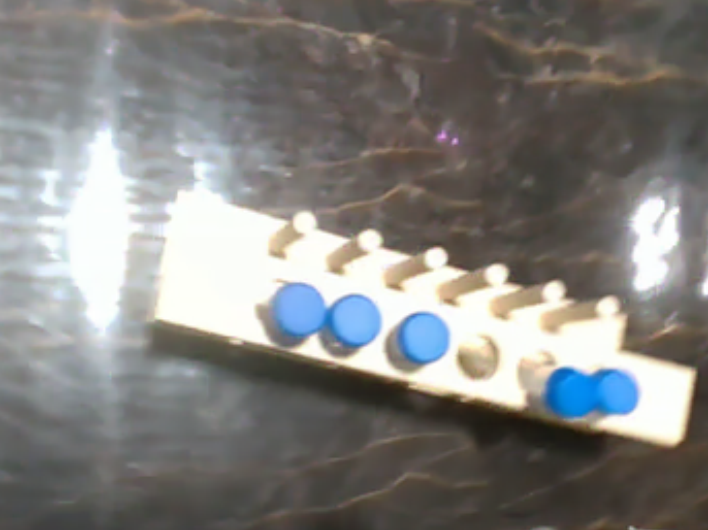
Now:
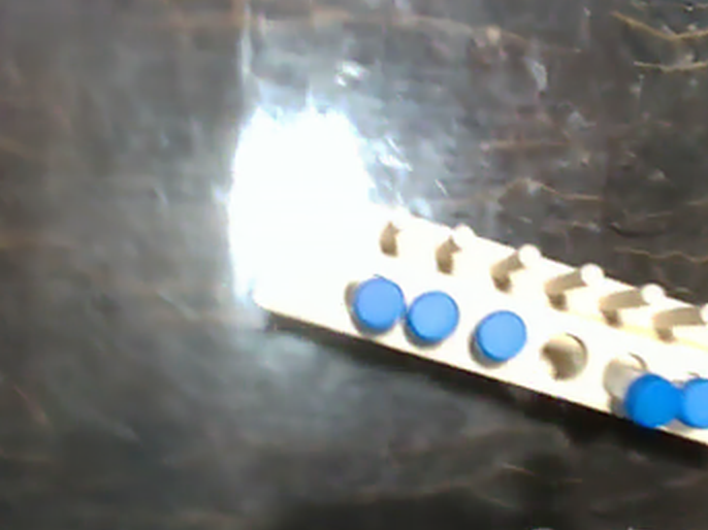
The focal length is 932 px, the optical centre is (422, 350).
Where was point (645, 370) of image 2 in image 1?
[556, 364]
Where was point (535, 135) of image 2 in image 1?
[412, 142]
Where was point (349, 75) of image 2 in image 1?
[220, 77]
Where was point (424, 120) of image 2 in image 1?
[300, 125]
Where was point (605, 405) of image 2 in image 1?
[523, 401]
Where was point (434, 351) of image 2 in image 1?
[351, 358]
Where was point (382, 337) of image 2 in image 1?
[299, 346]
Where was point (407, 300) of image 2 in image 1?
[327, 304]
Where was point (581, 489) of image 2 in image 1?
[483, 491]
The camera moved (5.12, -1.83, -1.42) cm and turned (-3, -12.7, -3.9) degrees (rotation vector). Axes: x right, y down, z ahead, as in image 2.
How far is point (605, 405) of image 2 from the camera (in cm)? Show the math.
Match in image 1: (523, 401)
Lens distortion: small
With the camera's turn undone = (523, 401) rotated by (3, 12.7, 3.9) degrees = (738, 368)
Shift in x = 738 − 605 = 133 px
Pixels from centre = 738 − 422 = 316 px
Depth = (focal length × move right − pixels from centre × move ahead) ÷ shift = (932 × 5.12 − 316 × (-1.42)) ÷ 133 = (4771.84 − (-448.72)) ÷ 133 = 5220.56 ÷ 133 = 39.3 cm
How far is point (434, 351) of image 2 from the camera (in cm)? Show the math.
Match in image 1: (351, 358)
Lens distortion: small
With the camera's turn undone = (351, 358) rotated by (3, 12.7, 3.9) degrees = (560, 311)
Shift in x = 560 − 434 = 126 px
Pixels from centre = 560 − 422 = 138 px
Depth = (focal length × move right − pixels from centre × move ahead) ÷ shift = (932 × 5.12 − 138 × (-1.42)) ÷ 126 = (4771.84 − (-195.96)) ÷ 126 = 4967.8 ÷ 126 = 39.4 cm
